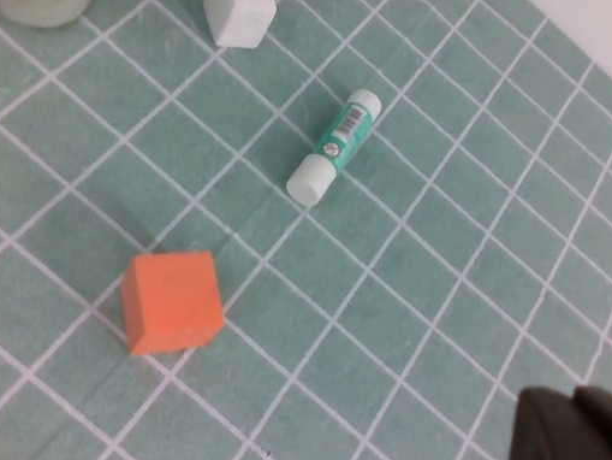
Compute the depth of the spot at (100,198) in camera coordinates. (Unit: metres) Number only.
=> 0.355
Which is the more distant of the spot at (21,348) and the spot at (82,76)?
=> spot at (82,76)
Let me know the depth of the spot at (350,453). (Unit: metres) Number only.
=> 0.360
How far into the scene is the spot at (218,281), counting from the camera in metres? Number only.
=> 0.364
